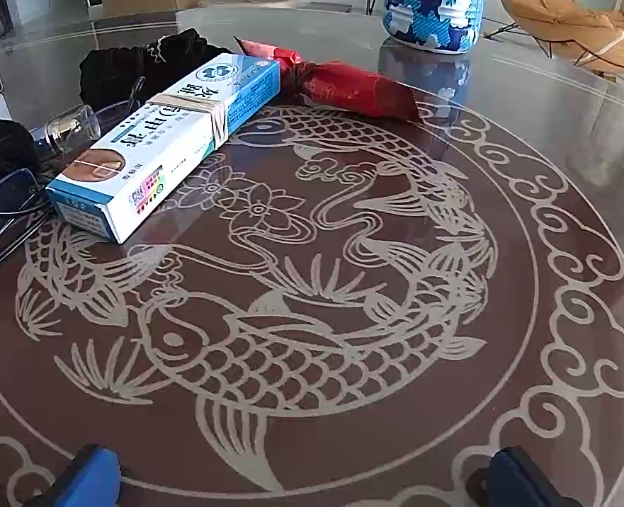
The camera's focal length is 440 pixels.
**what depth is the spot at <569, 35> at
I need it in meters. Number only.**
1.324

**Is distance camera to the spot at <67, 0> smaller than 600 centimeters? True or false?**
True.

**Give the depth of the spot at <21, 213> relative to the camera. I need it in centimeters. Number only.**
16.8

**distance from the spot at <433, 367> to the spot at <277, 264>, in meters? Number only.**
0.068

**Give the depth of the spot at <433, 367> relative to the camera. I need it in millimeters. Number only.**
133

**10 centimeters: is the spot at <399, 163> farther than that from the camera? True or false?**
True.

